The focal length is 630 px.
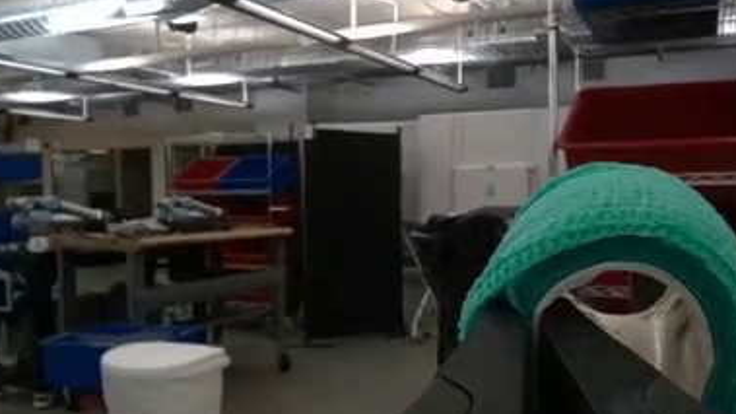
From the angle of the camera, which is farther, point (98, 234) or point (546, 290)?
point (98, 234)

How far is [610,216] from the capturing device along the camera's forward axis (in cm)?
9.6

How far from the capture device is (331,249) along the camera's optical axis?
16.152ft

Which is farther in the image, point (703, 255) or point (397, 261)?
point (397, 261)

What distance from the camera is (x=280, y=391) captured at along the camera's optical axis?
3864 mm

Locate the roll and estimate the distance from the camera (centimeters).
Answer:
[626, 263], 9.7 centimeters

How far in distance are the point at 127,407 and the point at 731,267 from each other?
8.702 feet

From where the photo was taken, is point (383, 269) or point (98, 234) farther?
point (383, 269)

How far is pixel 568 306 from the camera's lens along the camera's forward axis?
98 millimetres

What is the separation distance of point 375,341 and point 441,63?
2.44 m

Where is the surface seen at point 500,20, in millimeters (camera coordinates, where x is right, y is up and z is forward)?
(1061, 1490, 4946)

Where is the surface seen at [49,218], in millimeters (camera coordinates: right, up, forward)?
(-1725, -69, 3774)

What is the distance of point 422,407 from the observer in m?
0.07

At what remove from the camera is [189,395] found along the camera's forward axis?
245.3 centimetres

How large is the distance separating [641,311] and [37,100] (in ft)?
21.16

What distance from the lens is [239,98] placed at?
19.507ft

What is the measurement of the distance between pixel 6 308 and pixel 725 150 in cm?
369.9

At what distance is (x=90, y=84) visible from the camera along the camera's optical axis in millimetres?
5943
